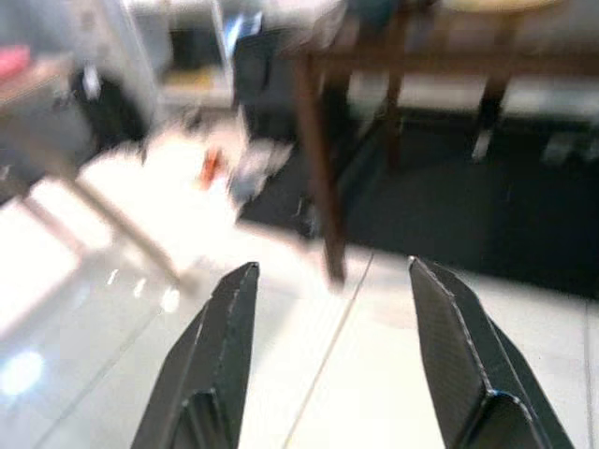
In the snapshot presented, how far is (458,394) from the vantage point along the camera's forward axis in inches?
2.95

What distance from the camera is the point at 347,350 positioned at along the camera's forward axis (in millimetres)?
919

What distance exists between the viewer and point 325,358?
3.005ft

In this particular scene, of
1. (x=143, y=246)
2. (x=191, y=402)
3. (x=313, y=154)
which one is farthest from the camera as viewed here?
(x=143, y=246)

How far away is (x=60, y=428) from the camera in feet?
3.029

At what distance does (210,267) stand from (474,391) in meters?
1.216

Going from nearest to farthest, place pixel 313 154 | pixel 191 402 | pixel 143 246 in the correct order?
1. pixel 191 402
2. pixel 313 154
3. pixel 143 246

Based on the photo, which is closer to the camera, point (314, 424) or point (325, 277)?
point (314, 424)

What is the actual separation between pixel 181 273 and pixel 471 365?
4.104 feet

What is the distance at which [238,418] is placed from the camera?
76 mm

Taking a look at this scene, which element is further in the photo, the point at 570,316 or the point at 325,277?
the point at 325,277

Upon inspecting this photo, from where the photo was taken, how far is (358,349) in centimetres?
91.3

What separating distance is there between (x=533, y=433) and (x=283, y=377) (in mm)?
911

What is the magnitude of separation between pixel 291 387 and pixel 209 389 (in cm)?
89.1

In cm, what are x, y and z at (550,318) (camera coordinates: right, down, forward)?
(56.4, 21.9, 86.4)

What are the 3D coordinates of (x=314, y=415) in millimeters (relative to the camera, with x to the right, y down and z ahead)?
(22, 422, 827)

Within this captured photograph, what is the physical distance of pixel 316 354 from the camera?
92.9 centimetres

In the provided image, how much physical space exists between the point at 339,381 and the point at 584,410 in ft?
1.571

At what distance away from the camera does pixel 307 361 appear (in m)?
0.920

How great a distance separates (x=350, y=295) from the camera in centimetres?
103.3

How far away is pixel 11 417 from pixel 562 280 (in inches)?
56.08

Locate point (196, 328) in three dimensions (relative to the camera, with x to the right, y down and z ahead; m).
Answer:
(-0.023, 0.023, 0.082)
